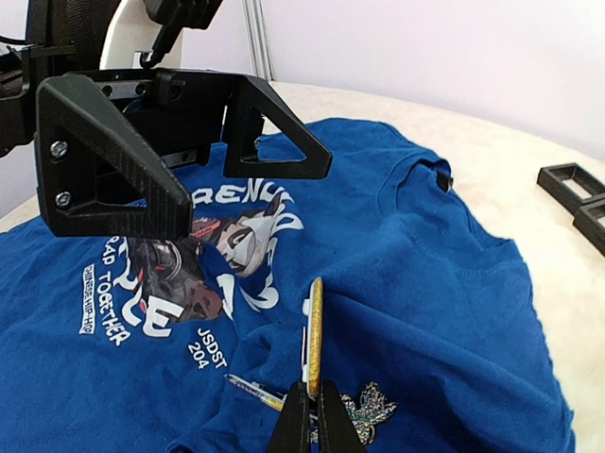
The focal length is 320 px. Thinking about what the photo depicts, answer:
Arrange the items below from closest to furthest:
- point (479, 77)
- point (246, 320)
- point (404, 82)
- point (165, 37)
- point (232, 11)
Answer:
point (165, 37)
point (246, 320)
point (479, 77)
point (404, 82)
point (232, 11)

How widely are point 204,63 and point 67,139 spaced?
2.127 feet

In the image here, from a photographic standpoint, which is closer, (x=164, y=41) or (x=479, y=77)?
(x=164, y=41)

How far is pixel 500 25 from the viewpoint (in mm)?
342

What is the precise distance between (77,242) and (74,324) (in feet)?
0.387

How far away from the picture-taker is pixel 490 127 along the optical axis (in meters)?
0.409

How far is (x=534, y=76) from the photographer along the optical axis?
34.7 centimetres

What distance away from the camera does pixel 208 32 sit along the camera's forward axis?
600mm

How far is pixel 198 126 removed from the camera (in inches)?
6.64

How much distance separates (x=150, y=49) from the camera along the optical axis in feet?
0.421

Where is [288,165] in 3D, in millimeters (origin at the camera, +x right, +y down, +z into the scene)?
(-9, -35, 183)

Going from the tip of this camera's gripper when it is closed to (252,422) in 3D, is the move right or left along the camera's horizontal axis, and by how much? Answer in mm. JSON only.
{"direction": "left", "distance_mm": 28}

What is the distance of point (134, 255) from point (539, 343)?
0.299 metres

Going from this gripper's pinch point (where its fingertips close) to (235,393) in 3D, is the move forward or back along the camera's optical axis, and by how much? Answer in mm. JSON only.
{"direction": "forward", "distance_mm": 65}

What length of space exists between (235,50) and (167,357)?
70.2 centimetres

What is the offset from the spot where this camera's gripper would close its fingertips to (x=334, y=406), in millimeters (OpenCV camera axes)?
(7, -6, -18)

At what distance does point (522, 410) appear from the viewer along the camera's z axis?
0.364 feet

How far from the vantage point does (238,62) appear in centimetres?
69.1

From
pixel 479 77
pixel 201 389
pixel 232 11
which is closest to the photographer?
pixel 201 389

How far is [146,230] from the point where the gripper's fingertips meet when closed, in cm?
7.2

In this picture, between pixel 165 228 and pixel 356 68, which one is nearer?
pixel 165 228

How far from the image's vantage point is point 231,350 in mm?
183

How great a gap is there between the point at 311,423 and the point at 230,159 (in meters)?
0.164

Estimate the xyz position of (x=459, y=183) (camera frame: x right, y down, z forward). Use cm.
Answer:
(15.9, -4.4, 30.3)

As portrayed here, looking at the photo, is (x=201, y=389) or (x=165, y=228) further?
(x=201, y=389)

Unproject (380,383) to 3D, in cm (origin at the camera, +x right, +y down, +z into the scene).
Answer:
(3.8, 8.0, 14.7)

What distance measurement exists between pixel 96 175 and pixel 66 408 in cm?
16.4
